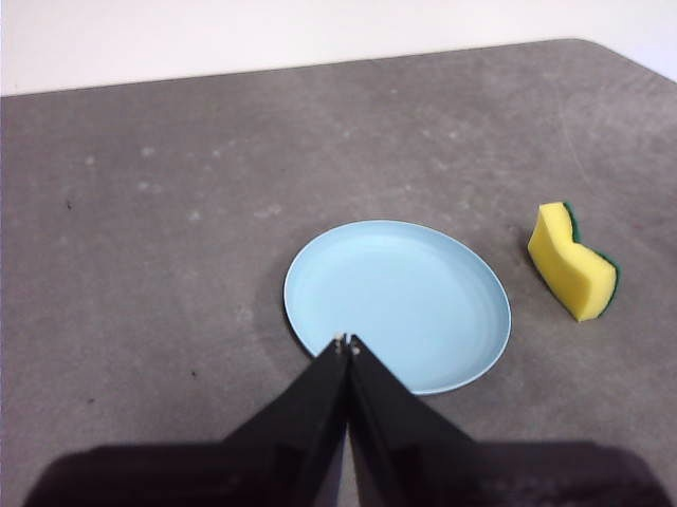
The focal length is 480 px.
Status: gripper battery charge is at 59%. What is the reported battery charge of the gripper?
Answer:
The reported battery charge of the gripper is 59%.
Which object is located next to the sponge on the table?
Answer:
A light-blue plate
Determine the additional camera distance of the spot at pixel <424, 71> over the plate at <397, 303>.
Answer:
That's about 16.3 inches.
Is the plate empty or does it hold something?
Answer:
Empty
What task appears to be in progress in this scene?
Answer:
The gripper appears to be positioned to handle the tableware or the cleaning item on the table.
in the picture how much farther away the spot at pixel <276, 237> is than the spot at <571, 264>
Answer:
Just about 2.7 inches.
